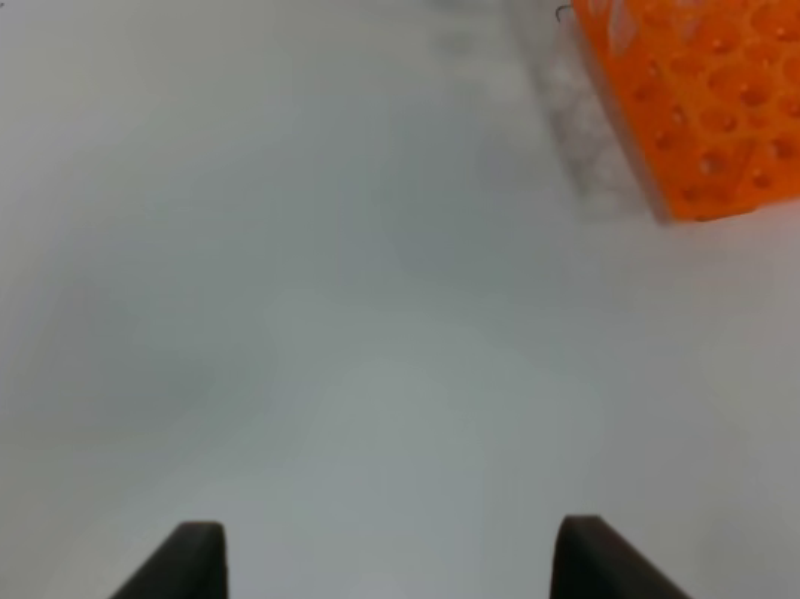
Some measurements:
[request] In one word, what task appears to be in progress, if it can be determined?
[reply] Unclear
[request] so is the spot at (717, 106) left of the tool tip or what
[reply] No
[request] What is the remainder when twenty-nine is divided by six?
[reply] The remainder is five.
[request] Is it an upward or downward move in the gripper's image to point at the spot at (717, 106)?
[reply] Up
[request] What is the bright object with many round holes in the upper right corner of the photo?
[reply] An orange perforated block
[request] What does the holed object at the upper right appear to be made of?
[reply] Shiny plastic or rubber
